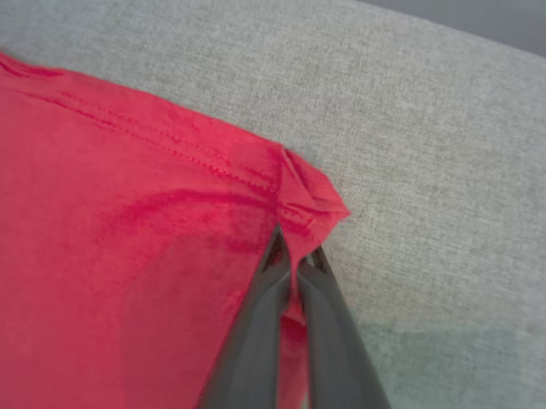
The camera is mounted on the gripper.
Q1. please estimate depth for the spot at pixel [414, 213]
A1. 12.4 centimeters

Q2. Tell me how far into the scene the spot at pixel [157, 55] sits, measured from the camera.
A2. 14.4 centimeters

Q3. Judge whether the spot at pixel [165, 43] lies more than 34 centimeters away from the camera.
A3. no

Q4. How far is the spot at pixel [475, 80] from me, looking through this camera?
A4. 13.6 centimeters

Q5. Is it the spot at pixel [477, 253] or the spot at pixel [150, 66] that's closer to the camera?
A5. the spot at pixel [477, 253]

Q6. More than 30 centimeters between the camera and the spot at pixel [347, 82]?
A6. no

